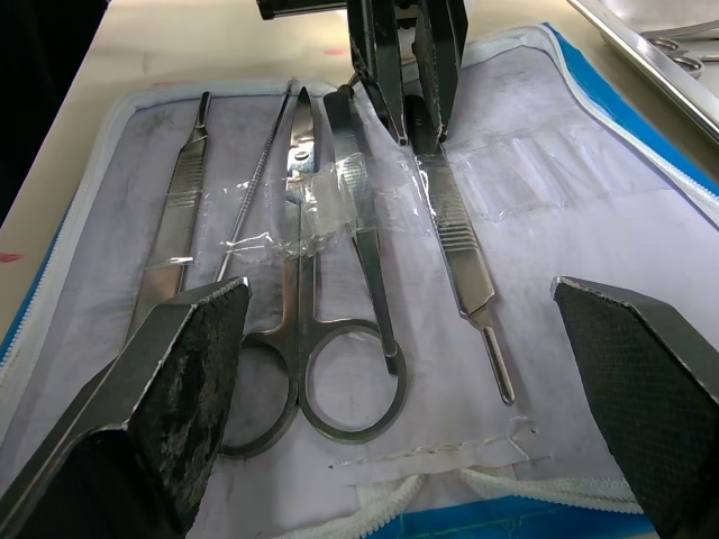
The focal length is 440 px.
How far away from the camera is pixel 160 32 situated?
0.233m

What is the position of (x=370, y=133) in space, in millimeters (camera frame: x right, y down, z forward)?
(4, -43, 145)

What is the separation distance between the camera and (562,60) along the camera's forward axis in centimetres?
16.3

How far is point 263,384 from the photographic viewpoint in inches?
3.77

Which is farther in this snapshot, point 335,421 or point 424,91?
point 424,91

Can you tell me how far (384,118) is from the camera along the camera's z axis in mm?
140

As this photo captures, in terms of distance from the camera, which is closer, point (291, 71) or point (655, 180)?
point (655, 180)

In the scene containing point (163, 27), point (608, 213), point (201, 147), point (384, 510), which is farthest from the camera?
point (163, 27)

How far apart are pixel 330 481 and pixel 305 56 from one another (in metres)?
0.184

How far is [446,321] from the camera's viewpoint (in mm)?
102

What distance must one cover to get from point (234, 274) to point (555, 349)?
7.9 cm

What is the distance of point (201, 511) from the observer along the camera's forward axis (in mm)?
79

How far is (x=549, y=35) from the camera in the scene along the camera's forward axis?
16.8 cm

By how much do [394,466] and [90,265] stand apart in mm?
92

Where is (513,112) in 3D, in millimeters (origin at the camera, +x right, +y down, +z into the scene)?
(53, -52, 149)

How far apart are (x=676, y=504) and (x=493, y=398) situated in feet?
0.112

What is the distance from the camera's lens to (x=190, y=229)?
0.399 feet

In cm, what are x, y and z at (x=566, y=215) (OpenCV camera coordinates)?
(5.6, -1.3, 11.8)

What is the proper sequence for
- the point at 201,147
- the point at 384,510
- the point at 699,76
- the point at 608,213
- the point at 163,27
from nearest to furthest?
the point at 384,510 < the point at 608,213 < the point at 201,147 < the point at 699,76 < the point at 163,27

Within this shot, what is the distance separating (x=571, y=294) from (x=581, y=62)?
0.436ft

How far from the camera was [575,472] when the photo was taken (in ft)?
0.266

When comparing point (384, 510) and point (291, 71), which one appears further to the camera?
point (291, 71)

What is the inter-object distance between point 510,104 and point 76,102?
0.172m
